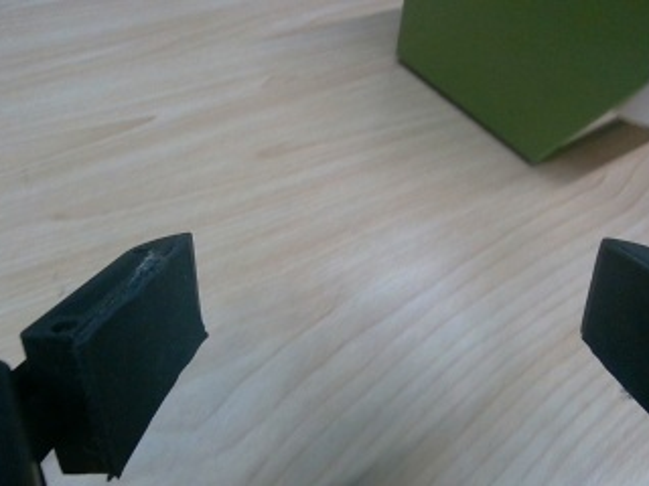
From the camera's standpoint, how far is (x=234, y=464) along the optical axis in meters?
0.131

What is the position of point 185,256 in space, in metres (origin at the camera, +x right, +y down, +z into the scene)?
(-0.028, 0.003, 0.092)

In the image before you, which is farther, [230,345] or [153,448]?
[230,345]

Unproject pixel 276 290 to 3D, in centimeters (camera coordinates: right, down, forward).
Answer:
(-1.8, 1.8, 17.0)

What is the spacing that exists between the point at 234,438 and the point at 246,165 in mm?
125

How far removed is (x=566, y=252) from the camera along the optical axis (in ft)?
0.604

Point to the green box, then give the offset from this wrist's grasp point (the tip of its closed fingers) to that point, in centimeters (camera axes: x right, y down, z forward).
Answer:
(538,65), offset (8.0, -8.8, 8.0)

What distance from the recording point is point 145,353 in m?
0.078

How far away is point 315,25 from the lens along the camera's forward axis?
309 millimetres

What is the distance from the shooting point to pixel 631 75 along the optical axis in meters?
0.161

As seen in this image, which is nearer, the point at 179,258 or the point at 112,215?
the point at 179,258

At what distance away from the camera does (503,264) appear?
0.179 meters

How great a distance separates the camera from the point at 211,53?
0.913ft

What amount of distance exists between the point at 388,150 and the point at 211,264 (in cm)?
10.6

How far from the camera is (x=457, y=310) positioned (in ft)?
0.543

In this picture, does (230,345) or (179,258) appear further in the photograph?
(230,345)

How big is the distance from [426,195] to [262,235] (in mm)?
78

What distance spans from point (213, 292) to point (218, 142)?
0.089m
